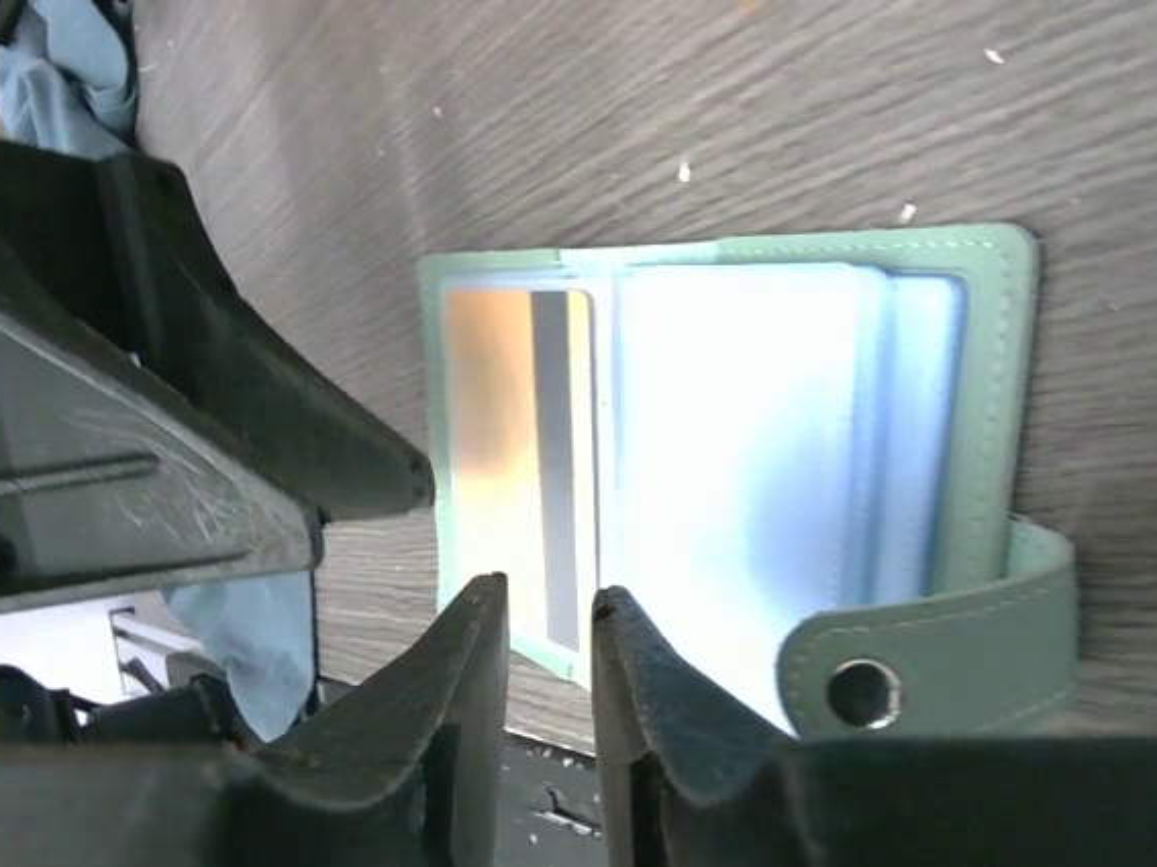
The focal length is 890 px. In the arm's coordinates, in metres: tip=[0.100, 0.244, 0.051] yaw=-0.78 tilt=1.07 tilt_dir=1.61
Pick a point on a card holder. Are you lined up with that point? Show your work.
Card holder: pixel (951, 661)
Going straight down, the gripper lands at: (721, 562)
Gap right in the picture ≈ 0.063 m
Gap up in the picture ≈ 0.007 m (as if seen from straight overhead; perspective puts the point's pixel below the landing spot)
Picture right, in the arm's axes = (cos(yaw), sin(yaw)) = (cos(-0.78), sin(-0.78)) = (0.711, -0.703)
Picture up, in the arm's axes = (-sin(yaw), cos(yaw)) = (0.703, 0.711)
Move = gap right * picture right + gap up * picture up = 0.063 * (0.711, -0.703) + 0.007 * (0.703, 0.711) = (0.050, -0.039) m
Goal = tip + move = (0.100, 0.244) + (0.050, -0.039) = (0.150, 0.205) m
Distance to move = sqrt(0.050^2 + (-0.039)^2) = 0.063 m
Lined up (within 0.02 m)? 0.063 >= 0.02, so no
